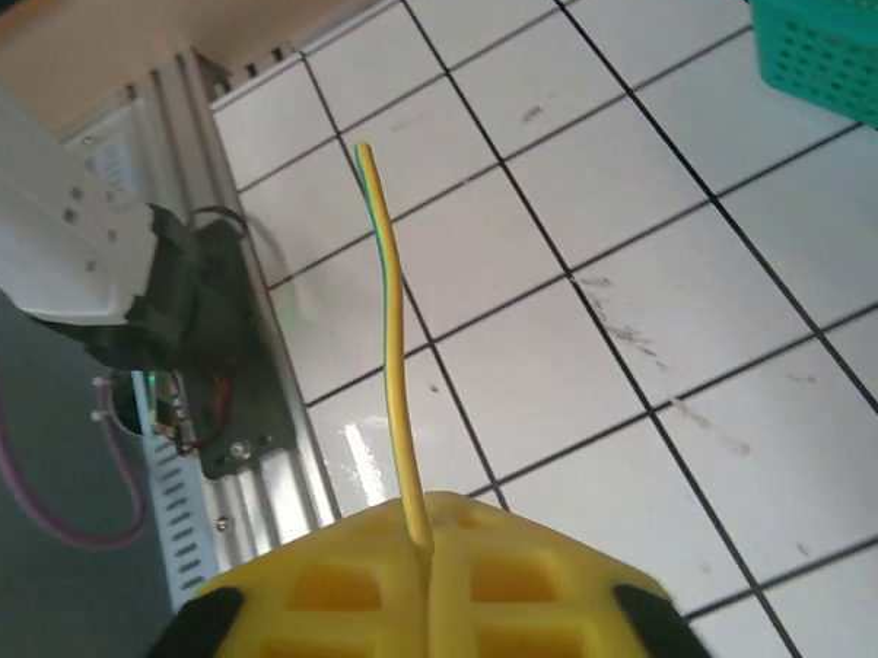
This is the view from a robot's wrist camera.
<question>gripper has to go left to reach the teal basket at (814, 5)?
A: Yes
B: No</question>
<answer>B</answer>
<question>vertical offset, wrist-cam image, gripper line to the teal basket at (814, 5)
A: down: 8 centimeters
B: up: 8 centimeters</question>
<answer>B</answer>
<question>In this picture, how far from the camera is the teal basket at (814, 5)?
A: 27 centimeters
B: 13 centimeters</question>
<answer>A</answer>
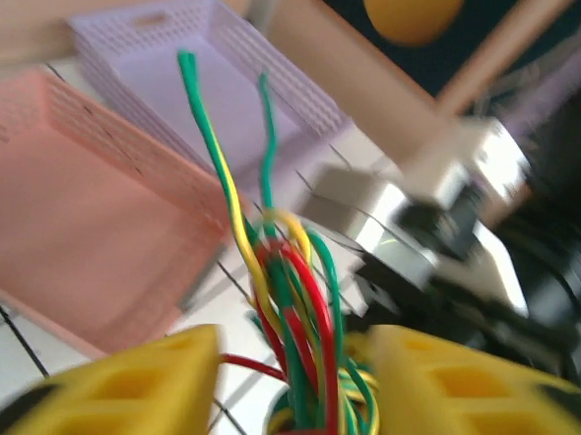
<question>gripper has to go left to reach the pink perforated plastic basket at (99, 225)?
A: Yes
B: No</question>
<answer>A</answer>
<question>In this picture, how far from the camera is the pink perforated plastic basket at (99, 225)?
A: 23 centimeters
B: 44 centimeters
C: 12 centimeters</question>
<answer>B</answer>
